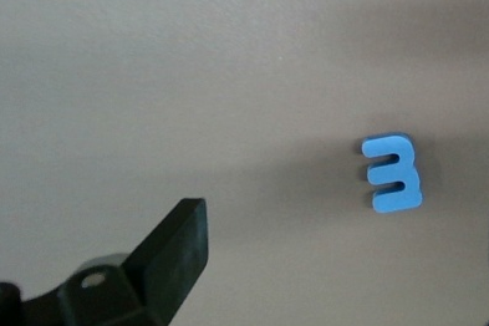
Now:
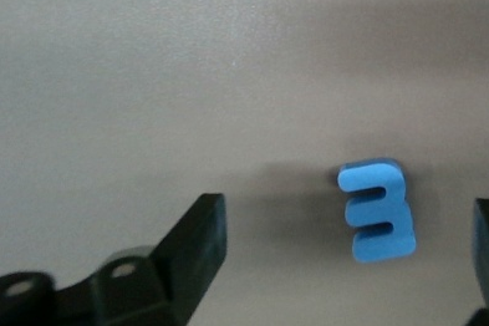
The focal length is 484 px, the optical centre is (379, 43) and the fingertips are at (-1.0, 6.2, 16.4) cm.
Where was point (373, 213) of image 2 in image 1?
[389, 174]
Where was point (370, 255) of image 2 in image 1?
[386, 207]
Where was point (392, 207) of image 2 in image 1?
[404, 169]
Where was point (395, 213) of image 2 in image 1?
[406, 174]
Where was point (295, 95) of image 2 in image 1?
[328, 83]
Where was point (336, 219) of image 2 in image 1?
[360, 179]
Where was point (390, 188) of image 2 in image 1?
[402, 155]
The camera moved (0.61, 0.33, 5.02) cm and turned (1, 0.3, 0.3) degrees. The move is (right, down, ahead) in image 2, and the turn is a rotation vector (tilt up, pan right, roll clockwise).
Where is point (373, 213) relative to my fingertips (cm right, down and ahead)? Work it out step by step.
Same point in image 1: (389, 174)
Lens distortion: small
Corrected for the turn = (389, 174) rotated by (-1, -0.3, -0.3) degrees = (387, 183)
Disparity in y = 183 - 213 = -30 px
Pixels from centre = 183 - 43 = 140 px
Depth = (focal length · move down - pixels from centre · move ahead) / disparity = (484 · 0.33 - 140 · 5.02) / (-30) = (159.72 - 702.8) / (-30) = -543.08 / (-30) = 18.1 cm
Right of the camera = (x - centre x) · depth / focal length = (373 - 379) · 18.1 / 484 = -0.2 cm
Down from the camera = (y - centre y) · depth / focal length = (213 - 43) · 18.1 / 484 = 6.4 cm
From the fingertips = (right, down, depth) - fingertips = (-0.2, 6.4, 18.1) - (-1.0, 6.2, 16.4) = (0.8, 0.2, 1.7) cm
Between the fingers? no
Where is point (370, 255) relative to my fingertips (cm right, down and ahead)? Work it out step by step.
Same point in image 1: (386, 207)
Lens distortion: small
Corrected for the turn = (386, 207) rotated by (-1, -0.3, -0.3) degrees = (384, 216)
Disparity in y = 216 - 255 = -39 px
Pixels from centre = 216 - 43 = 173 px
Depth = (focal length · move down - pixels from centre · move ahead) / disparity = (484 · 0.33 - 173 · 5.02) / (-39) = (159.72 - 868.46) / (-39) = -708.74 / (-39) = 18.2 cm
Right of the camera = (x - centre x) · depth / focal length = (370 - 379) · 18.2 / 484 = -0.3 cm
Down from the camera = (y - centre y) · depth / focal length = (255 - 43) · 18.2 / 484 = 8.0 cm
From the fingertips = (right, down, depth) - fingertips = (-0.3, 8.0, 18.2) - (-1.0, 6.2, 16.4) = (0.7, 1.8, 1.8) cm
Between the fingers? no
